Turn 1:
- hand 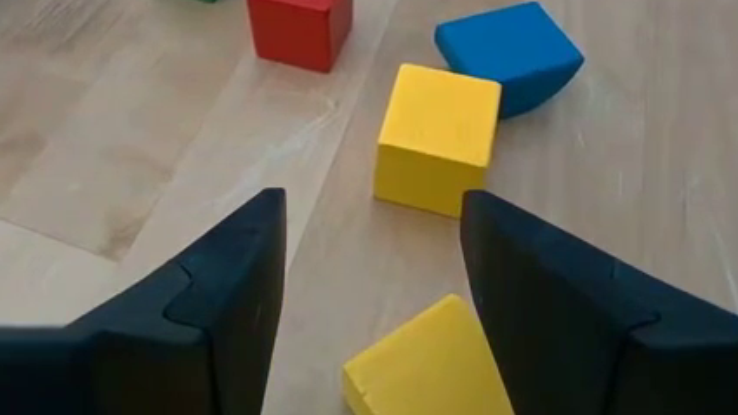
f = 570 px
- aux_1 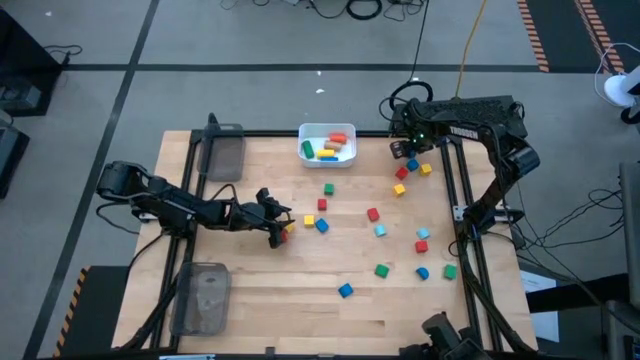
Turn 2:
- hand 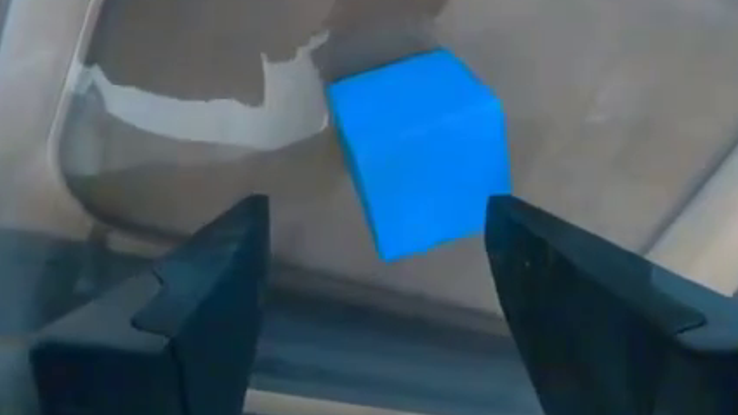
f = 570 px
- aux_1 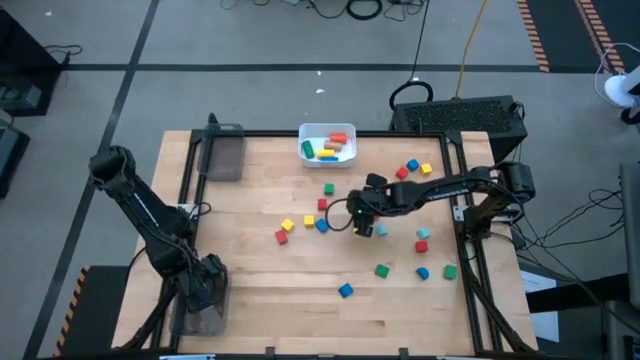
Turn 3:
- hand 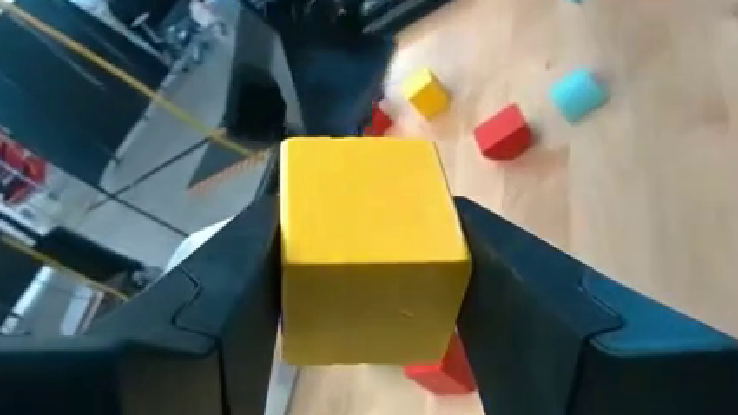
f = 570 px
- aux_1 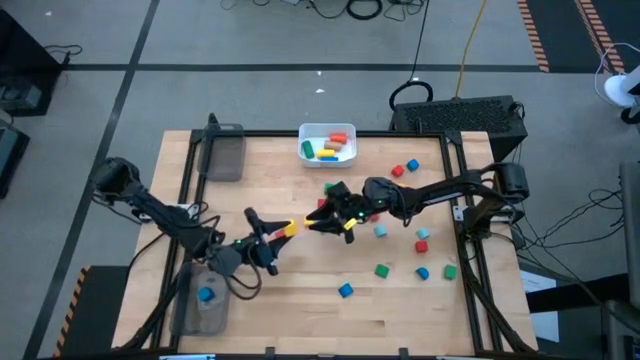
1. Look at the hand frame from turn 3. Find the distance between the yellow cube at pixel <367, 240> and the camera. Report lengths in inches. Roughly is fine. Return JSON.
{"estimate_in": 3}
